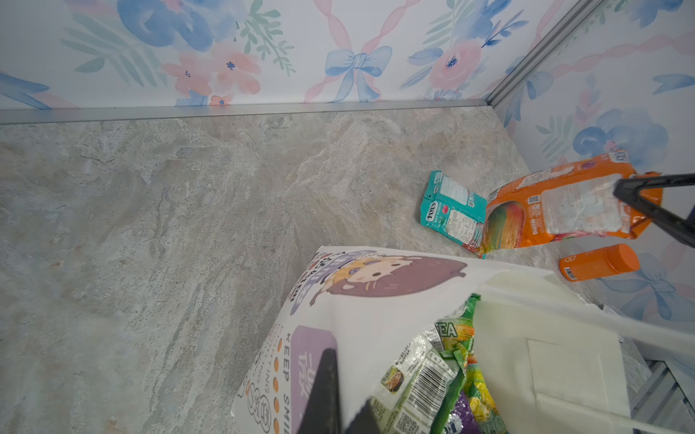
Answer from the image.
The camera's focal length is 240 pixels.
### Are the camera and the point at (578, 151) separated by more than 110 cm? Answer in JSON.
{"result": false}

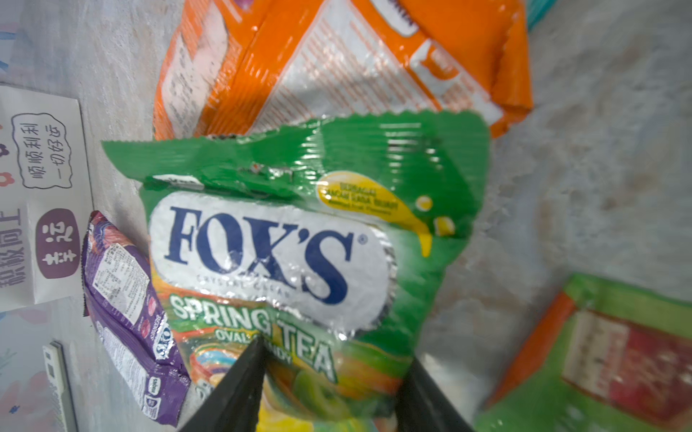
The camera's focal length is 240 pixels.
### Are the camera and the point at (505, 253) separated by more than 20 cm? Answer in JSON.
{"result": false}

